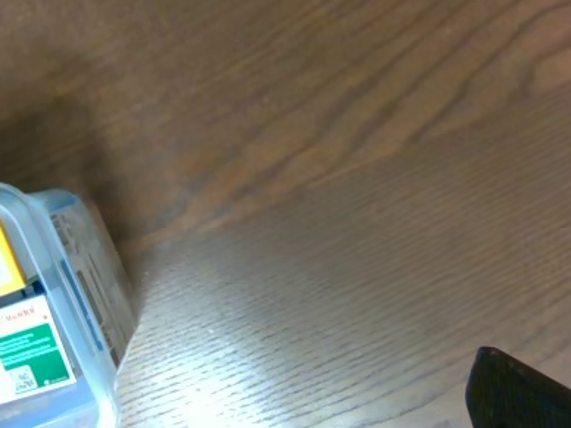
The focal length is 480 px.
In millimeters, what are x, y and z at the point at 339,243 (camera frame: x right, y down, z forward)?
(33, 19, 309)

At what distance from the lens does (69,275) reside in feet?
0.723

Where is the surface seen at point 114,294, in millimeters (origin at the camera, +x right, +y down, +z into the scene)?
(-101, 48, 272)

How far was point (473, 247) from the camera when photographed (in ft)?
1.044

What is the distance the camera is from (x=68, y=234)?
0.236 metres

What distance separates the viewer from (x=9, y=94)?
10.82 inches

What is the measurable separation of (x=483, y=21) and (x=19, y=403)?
1.152 ft

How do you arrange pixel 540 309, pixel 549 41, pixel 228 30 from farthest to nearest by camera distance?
pixel 540 309 → pixel 549 41 → pixel 228 30

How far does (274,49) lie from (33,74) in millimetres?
148

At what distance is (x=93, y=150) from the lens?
285 mm

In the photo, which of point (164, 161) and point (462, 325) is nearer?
point (164, 161)

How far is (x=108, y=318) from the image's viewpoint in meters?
0.250

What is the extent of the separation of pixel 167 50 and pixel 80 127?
71 mm

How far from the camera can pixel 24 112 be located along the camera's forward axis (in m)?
0.277

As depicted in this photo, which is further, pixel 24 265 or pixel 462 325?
pixel 462 325

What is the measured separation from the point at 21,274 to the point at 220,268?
0.408 ft

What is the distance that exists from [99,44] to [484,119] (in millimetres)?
240

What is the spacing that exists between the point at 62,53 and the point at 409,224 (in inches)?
9.43

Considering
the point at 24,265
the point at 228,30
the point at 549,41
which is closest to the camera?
the point at 24,265

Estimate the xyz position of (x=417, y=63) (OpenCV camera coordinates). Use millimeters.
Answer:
(79, -91, 298)

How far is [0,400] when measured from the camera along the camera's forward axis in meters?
0.249

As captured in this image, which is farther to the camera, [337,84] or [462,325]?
[462,325]

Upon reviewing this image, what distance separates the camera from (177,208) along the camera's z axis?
29.5 centimetres
